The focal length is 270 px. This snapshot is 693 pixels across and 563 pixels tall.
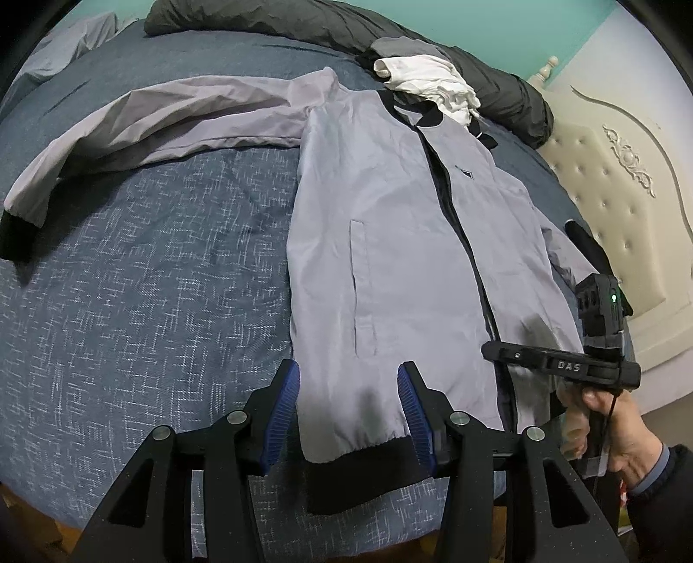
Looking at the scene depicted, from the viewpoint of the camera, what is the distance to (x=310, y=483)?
5.56 inches

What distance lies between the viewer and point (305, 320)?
0.589 feet

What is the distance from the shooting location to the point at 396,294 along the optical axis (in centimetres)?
23.8

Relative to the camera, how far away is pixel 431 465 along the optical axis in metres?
0.064

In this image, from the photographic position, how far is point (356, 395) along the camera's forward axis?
0.172m

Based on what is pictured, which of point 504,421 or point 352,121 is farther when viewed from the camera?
point 352,121

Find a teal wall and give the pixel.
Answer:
(497, 26)

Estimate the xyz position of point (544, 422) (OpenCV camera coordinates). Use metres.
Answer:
(0.249, 0.164, 0.239)

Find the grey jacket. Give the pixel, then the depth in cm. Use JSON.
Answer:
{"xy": [390, 242], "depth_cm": 26.9}

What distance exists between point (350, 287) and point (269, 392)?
14.4 cm

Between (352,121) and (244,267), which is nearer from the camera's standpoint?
(244,267)

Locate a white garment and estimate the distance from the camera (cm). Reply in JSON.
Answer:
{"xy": [428, 82], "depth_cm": 50.1}

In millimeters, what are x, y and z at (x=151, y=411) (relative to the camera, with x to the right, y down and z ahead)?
(-126, 76, 124)

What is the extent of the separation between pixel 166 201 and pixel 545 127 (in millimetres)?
1372

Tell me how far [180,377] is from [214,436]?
108 mm

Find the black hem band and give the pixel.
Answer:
(359, 472)

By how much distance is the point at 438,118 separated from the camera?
477 mm

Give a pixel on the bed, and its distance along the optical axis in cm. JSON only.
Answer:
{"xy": [143, 303], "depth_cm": 15.4}

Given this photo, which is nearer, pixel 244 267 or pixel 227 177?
pixel 244 267

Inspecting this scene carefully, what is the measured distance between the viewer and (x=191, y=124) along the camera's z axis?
0.219m

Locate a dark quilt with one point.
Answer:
[346,26]

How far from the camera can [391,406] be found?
17.6 cm

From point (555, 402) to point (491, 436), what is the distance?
0.314 metres
